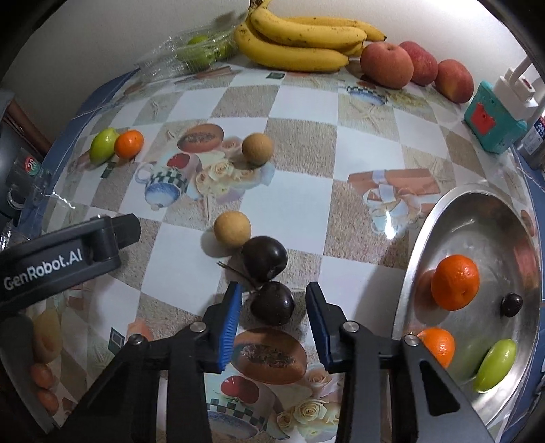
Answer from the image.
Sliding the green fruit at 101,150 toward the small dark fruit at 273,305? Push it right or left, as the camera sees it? Right.
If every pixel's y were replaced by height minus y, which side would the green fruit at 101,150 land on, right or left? Left.
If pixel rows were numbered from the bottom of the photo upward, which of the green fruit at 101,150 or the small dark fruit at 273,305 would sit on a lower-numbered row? The small dark fruit.
